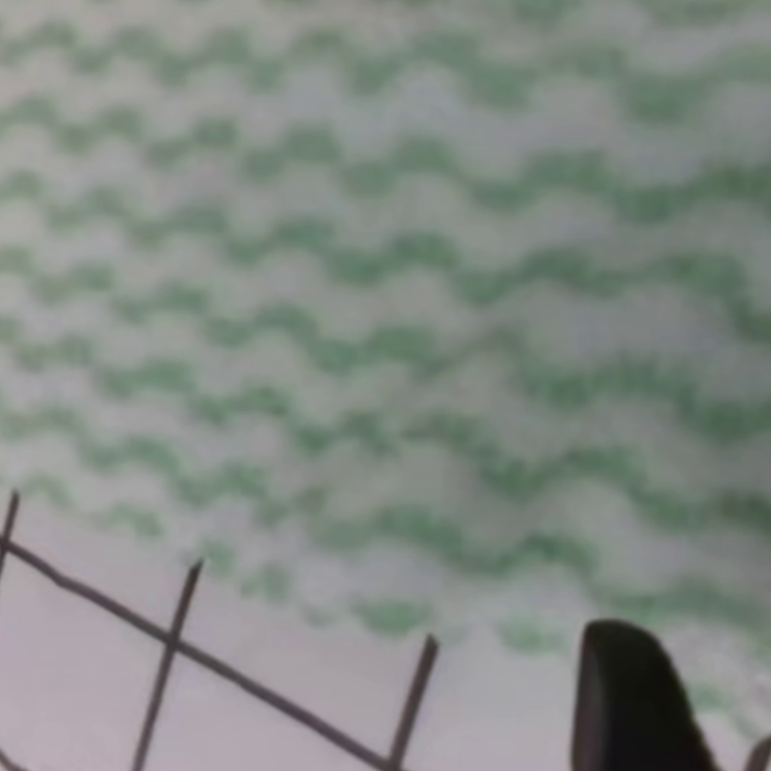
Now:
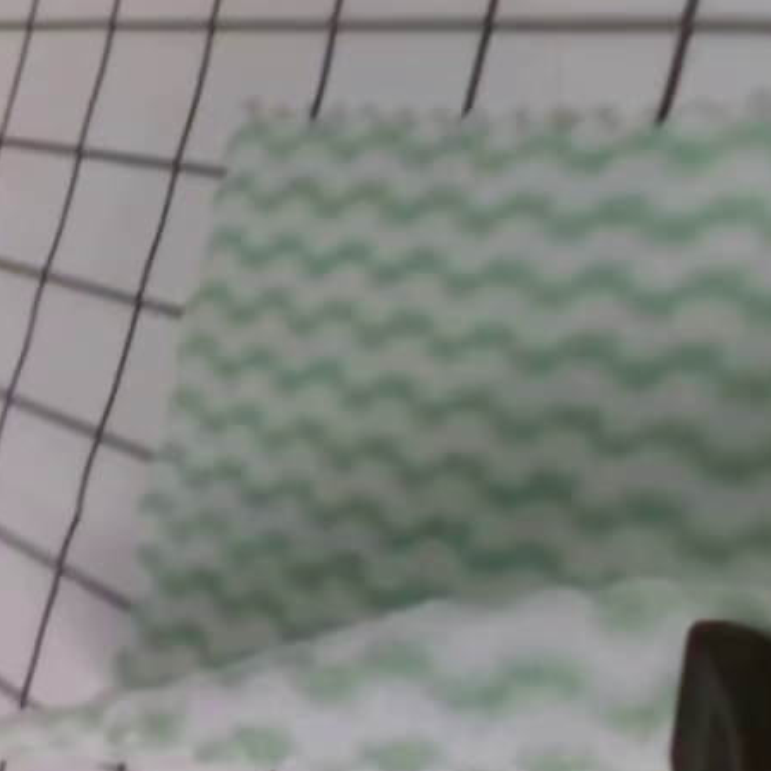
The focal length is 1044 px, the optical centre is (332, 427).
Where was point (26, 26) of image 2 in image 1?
out of view
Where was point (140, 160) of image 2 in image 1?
out of view
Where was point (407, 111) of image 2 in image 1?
out of view
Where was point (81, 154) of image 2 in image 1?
out of view
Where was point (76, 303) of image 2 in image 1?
out of view
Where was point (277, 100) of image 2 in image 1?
out of view
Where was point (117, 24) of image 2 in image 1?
out of view
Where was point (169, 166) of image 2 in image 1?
out of view
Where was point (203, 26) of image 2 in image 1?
out of view
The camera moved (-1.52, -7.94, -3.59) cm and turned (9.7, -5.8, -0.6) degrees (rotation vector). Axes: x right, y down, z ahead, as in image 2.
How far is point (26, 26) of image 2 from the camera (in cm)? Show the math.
Match in image 1: out of view, so can't triangulate
Depth ≈ 35.2 cm
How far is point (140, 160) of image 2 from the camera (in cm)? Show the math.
Match in image 1: out of view, so can't triangulate
Depth ≈ 30.8 cm
